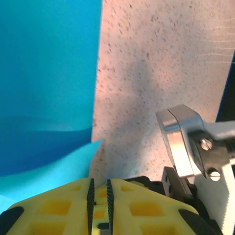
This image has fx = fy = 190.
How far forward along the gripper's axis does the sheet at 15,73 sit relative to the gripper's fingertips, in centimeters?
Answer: About 2.8 cm.
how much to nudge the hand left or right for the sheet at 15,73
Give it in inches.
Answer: Left 1.7 in.
